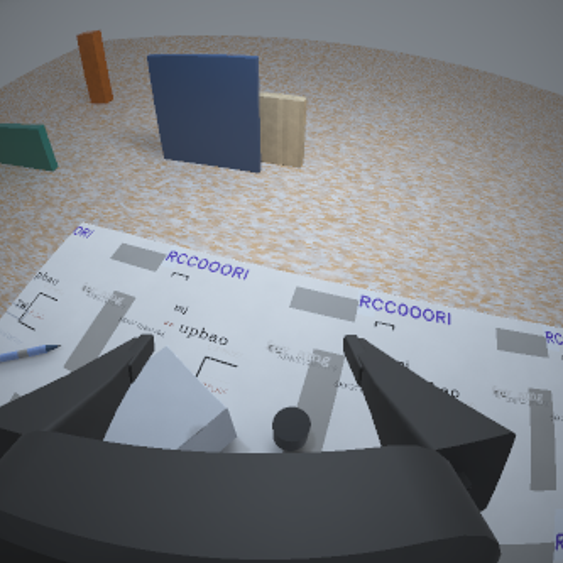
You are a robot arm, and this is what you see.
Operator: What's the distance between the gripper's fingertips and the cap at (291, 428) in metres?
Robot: 0.122
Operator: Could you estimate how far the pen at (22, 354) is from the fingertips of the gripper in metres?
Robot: 0.284
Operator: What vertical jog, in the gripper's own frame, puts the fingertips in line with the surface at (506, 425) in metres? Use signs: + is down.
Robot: +0.130
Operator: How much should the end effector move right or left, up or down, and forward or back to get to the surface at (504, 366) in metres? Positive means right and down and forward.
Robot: [+0.238, +0.096, +0.120]
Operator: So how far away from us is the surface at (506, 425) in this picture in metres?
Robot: 0.256
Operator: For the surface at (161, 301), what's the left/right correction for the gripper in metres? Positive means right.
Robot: -0.100
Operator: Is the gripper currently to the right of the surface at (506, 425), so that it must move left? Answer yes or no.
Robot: No
